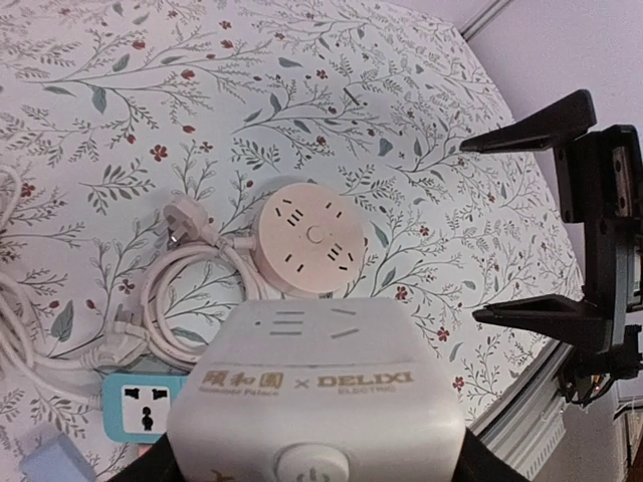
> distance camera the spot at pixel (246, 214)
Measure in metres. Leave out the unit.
0.303
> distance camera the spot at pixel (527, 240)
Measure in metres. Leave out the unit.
0.506
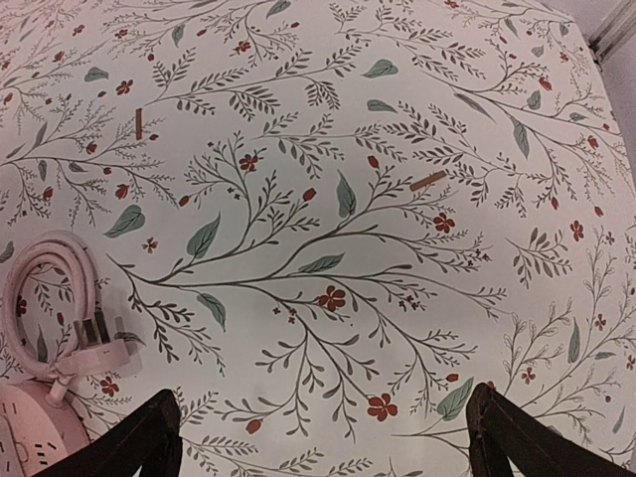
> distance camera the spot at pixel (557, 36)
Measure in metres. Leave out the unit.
0.285
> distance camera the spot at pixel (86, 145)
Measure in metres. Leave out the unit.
0.224
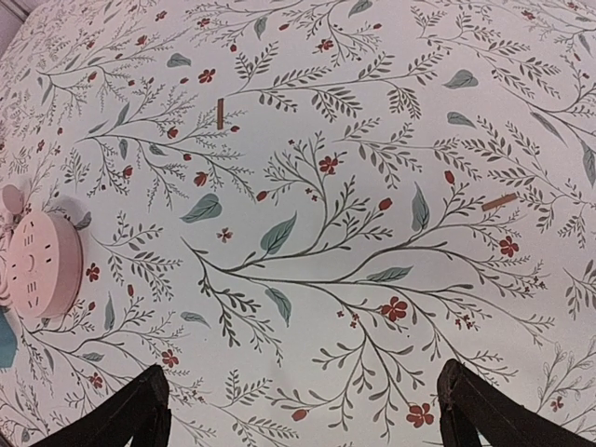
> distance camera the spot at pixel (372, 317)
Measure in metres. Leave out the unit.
0.191
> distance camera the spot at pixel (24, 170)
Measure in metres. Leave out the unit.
0.287
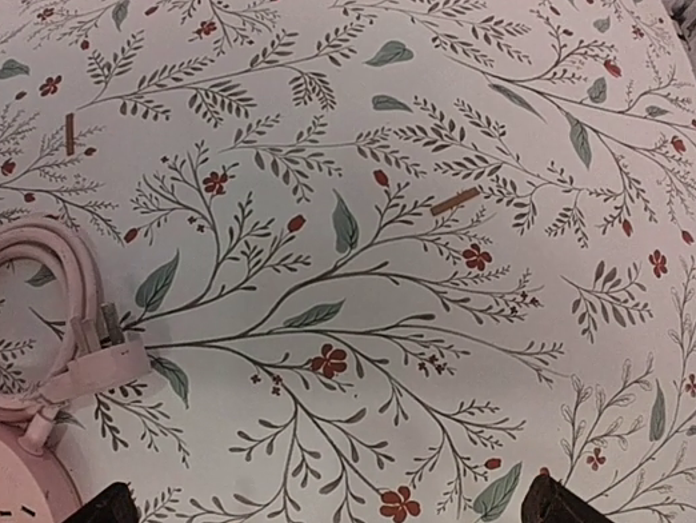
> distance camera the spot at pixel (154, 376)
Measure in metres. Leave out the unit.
0.194
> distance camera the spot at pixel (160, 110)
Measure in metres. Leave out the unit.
0.234
